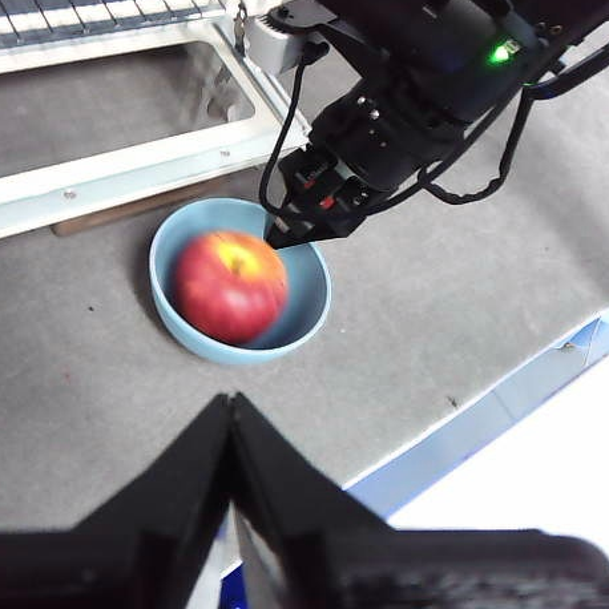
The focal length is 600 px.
Quick check: is the apple more than 47 centimeters away from the fingertips on the gripper, as the crow flies? Yes or no?

No

Can you say whether moving the gripper left would take it toward the blue bowl located at (309, 283)? Yes or no?

No

